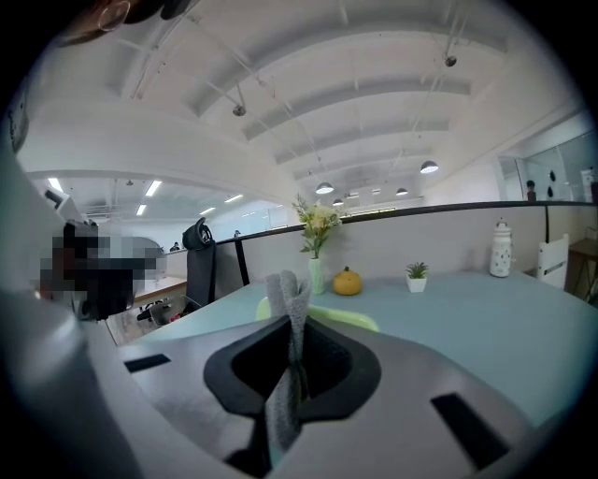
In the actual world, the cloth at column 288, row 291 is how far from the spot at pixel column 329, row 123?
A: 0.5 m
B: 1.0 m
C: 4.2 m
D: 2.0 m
C: 4.2 m
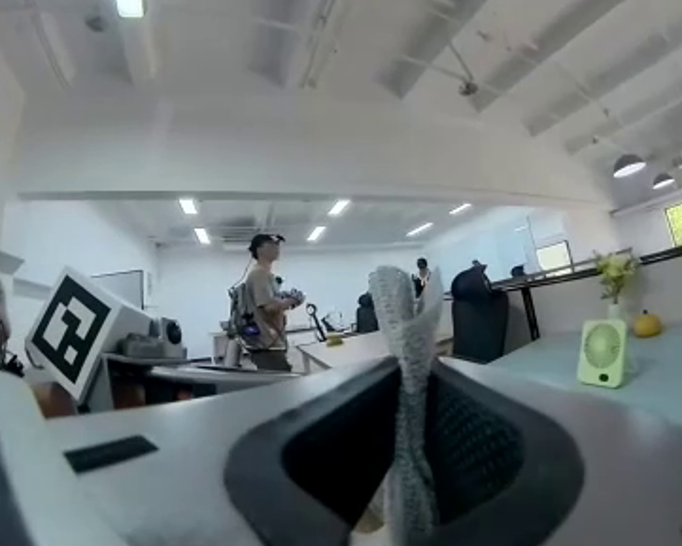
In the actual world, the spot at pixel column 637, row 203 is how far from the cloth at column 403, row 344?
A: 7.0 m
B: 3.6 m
A: 7.0 m
